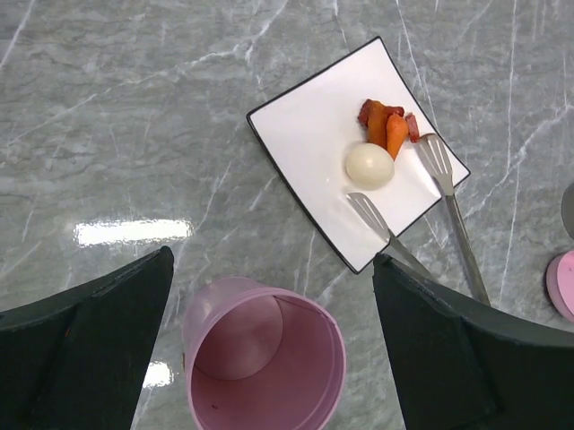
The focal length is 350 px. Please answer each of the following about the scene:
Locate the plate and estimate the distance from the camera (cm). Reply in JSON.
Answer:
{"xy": [305, 152], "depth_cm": 40.3}

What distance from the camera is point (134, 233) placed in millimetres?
352

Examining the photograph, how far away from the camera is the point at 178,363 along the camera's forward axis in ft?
1.15

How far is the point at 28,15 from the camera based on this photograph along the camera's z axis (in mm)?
346

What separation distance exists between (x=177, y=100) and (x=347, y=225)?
235 mm

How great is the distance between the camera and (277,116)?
394 millimetres

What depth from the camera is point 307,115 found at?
1.339ft

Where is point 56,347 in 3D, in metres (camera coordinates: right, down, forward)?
(-0.050, 0.028, 0.075)

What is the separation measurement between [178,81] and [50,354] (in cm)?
36.2

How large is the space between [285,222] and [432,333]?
1.032 feet

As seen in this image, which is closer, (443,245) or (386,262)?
(386,262)

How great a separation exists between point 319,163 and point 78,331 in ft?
1.15

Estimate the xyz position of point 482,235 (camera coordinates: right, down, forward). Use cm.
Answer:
(27.4, 2.5, 48.4)

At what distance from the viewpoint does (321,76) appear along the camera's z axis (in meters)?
0.42

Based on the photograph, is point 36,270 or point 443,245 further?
point 443,245

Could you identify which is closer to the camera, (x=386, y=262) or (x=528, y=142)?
(x=386, y=262)

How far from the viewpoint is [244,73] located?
406 millimetres

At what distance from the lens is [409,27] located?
487 mm
